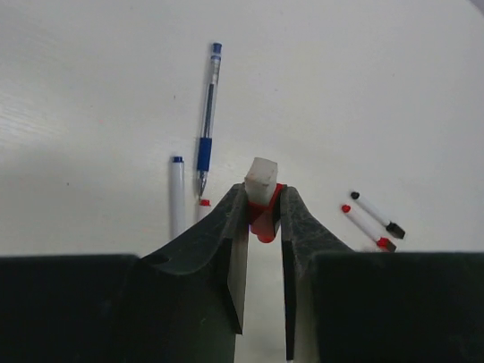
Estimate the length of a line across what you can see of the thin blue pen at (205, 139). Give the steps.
True size ≈ 13.6 cm
Opposite edges: (199, 197), (216, 43)
Size in the image = √((216 - 199)² + (197 - 43)²) = 155 px
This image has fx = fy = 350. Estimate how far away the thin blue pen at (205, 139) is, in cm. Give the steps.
Depth = focal length × true size / size in the image = 350 × 13.6 / 155 = 30.7 cm
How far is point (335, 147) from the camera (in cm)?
39.6
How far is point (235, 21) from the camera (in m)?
0.324
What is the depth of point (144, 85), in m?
0.277
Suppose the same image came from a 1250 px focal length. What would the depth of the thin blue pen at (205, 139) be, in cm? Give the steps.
Depth = focal length × true size / size in the image = 1250 × 13.6 / 155 = 109.7 cm
